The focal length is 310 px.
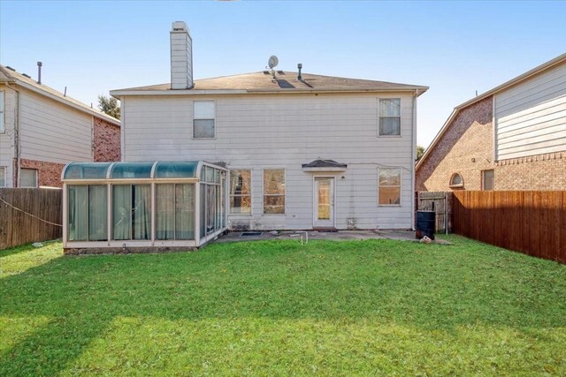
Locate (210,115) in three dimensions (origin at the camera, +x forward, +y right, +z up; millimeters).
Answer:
(11883, -2743, 2794)

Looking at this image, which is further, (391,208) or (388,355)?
(391,208)

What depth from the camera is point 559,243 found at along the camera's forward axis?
7180mm

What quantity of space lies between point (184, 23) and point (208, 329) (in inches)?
466

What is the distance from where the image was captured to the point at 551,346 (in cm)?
334

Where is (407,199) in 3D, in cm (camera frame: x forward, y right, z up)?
(1183, 471, -44)

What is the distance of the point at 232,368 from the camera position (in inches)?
117

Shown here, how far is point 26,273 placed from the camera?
6.40 meters

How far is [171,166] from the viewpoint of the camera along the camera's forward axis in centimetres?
849

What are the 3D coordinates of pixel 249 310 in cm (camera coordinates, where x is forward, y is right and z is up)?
(438, -46, -171)

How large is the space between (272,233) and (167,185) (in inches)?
167

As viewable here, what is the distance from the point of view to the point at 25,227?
962 cm

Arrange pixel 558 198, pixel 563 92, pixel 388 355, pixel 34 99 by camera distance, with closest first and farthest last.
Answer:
pixel 388 355
pixel 558 198
pixel 563 92
pixel 34 99

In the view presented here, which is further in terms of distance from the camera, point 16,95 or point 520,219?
point 16,95

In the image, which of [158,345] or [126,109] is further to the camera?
[126,109]

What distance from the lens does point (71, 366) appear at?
119 inches

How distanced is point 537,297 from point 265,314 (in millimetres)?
4243

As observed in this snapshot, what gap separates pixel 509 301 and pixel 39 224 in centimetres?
1261

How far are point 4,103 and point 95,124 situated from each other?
4606 millimetres

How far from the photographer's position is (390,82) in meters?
12.1

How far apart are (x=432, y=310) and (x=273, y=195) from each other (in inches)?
315

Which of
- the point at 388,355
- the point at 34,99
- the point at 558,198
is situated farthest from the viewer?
the point at 34,99

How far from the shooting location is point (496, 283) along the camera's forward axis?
5590 mm
